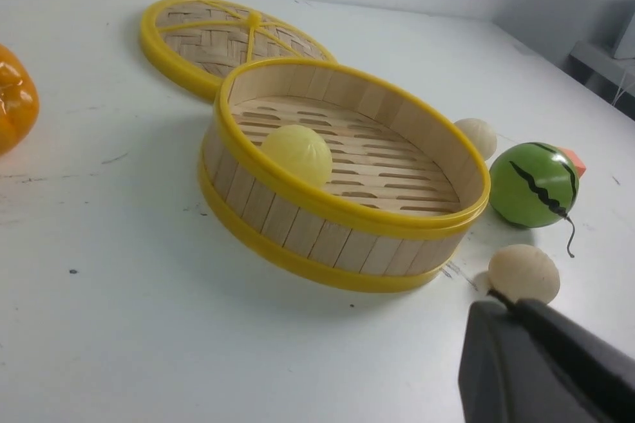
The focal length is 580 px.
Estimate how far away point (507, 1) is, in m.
1.124
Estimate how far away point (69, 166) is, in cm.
40.7
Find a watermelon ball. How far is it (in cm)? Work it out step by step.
Pixel: (535, 180)
Edge pixels: (533, 227), (535, 142)
Span in pixels = √((535 − 533)² + (227 − 142)²) = 85 px
True span ≈ 7.4 cm
Distance from the camera = focal length × true span ÷ span in pixels = 580 × 7.4 ÷ 85 = 50.5 cm
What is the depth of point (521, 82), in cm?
90.3
